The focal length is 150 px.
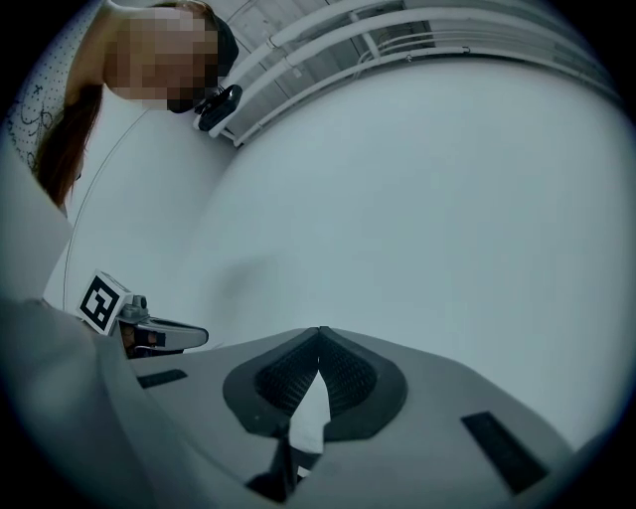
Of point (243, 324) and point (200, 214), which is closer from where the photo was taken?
point (243, 324)

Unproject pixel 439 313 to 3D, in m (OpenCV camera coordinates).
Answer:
(0.140, 0.071, 0.141)

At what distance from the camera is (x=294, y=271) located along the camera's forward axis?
274 mm

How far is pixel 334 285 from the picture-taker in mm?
224

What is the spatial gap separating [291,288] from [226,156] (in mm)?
1544

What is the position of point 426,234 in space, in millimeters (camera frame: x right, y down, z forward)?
(147, -26, 179)

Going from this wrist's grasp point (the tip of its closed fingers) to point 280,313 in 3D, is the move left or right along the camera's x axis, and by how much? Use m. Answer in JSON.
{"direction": "left", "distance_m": 0.063}

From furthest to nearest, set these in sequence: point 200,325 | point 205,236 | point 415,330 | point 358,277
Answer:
point 205,236 → point 200,325 → point 358,277 → point 415,330

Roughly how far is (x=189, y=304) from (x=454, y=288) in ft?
2.668

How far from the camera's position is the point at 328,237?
0.263 m

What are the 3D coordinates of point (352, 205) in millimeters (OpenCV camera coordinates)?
(59, -87, 261)

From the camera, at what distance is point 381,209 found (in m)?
0.229

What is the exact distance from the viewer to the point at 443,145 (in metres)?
0.202

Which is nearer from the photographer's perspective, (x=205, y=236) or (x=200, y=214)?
(x=205, y=236)

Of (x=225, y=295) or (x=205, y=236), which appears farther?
(x=205, y=236)

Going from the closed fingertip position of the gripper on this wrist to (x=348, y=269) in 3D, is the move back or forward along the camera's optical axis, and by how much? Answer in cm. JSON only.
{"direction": "forward", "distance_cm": 11.5}

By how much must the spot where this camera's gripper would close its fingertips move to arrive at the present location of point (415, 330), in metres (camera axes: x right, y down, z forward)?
(0.121, 0.038, 0.042)

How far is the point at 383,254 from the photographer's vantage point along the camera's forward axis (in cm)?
20.3

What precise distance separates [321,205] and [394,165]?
0.537 ft

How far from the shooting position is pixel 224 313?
13.68 inches

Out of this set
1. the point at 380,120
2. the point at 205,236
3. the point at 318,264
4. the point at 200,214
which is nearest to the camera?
the point at 318,264

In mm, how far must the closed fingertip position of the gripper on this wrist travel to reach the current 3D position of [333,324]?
111

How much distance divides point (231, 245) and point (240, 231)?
5.9 cm

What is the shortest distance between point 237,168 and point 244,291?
3.006 feet

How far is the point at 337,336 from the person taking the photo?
90 mm

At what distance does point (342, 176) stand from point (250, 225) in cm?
29.7

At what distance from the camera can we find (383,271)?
0.638 ft
